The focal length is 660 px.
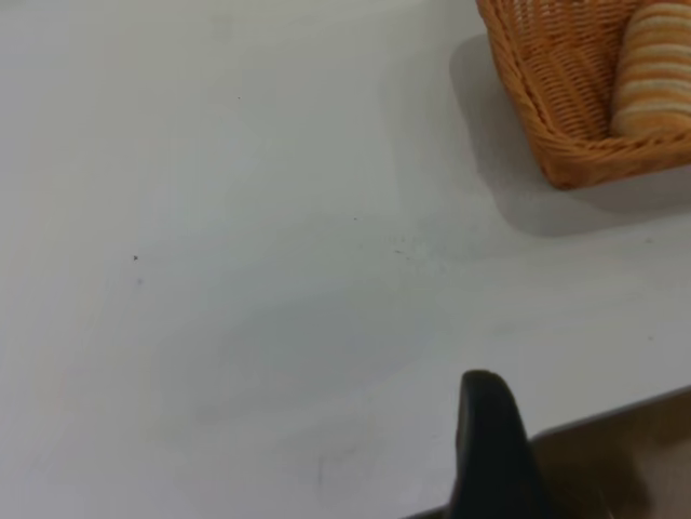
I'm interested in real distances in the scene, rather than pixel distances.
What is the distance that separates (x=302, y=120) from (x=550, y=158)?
0.20 meters

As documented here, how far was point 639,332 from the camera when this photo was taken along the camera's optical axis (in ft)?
1.35

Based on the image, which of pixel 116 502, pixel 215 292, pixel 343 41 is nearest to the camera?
pixel 116 502

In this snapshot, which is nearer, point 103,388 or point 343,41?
point 103,388

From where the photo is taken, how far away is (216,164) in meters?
0.50

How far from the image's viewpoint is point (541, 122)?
0.41 meters

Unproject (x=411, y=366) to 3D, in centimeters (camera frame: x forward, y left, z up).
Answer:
(40.7, -3.6, -6.1)

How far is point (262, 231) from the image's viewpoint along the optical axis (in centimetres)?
46.6

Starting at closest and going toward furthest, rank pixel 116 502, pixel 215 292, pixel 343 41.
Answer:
pixel 116 502
pixel 215 292
pixel 343 41

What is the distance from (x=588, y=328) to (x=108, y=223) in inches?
13.16

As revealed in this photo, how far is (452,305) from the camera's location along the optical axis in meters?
0.43

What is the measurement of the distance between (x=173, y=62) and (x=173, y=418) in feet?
1.01

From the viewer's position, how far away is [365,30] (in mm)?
569

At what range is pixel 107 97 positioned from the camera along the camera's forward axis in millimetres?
536

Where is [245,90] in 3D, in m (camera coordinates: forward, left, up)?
(0.537, 0.087, 0.143)

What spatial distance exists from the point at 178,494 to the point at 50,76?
0.37m

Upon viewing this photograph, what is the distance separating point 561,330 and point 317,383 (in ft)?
0.51

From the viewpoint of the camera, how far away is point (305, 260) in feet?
1.48

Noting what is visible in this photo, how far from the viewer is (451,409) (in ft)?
1.28

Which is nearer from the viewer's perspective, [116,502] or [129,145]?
[116,502]

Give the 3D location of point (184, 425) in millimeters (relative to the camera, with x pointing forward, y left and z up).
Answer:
(394, 100, -94)

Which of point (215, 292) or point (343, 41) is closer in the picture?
point (215, 292)

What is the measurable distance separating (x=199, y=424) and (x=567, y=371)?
222 mm
